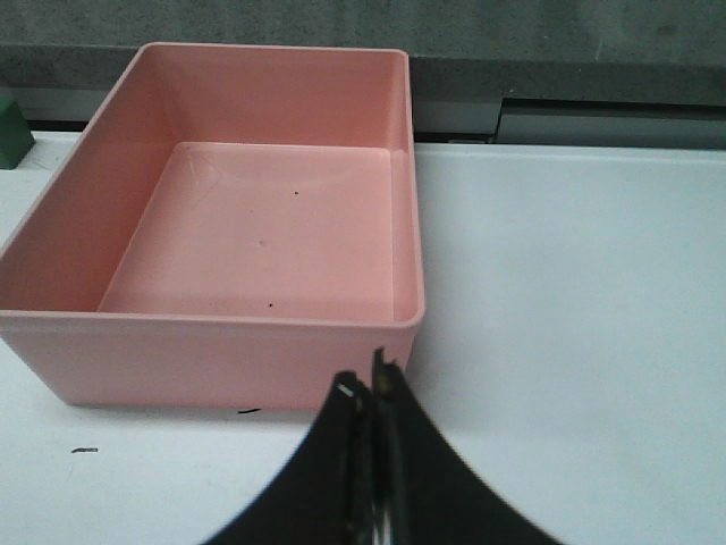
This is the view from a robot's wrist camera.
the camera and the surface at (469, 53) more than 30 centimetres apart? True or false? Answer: True.
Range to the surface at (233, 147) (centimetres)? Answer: About 56.9 centimetres.
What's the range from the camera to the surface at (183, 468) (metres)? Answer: About 0.339 metres.
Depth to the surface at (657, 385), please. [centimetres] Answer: About 38.6 centimetres.
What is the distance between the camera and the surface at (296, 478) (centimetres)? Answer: About 7.5 centimetres.
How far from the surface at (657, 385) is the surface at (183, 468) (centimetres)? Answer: About 31.6 centimetres.
